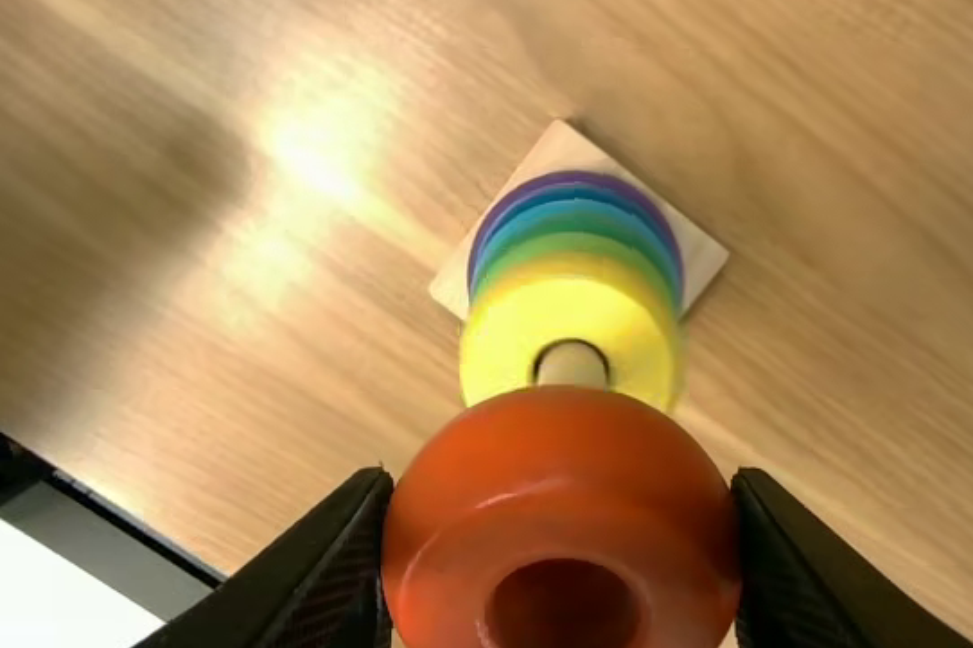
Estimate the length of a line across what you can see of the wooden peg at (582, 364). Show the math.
Physical size ≈ 1.5 cm
Edges: (536, 362), (608, 366)
Apparent size = √((608 - 536)² + (366 - 362)²) = 72 px
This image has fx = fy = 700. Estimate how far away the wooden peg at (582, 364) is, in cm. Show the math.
Distance from the camera = focal length · physical size / apparent size = 700 · 1.5 / 72 = 14.6 cm
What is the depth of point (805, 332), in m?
0.288
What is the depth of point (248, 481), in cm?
30.6
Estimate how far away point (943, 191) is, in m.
0.276
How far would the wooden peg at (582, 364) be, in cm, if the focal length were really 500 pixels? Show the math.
Distance from the camera = focal length · physical size / apparent size = 500 · 1.5 / 72 = 10.4 cm
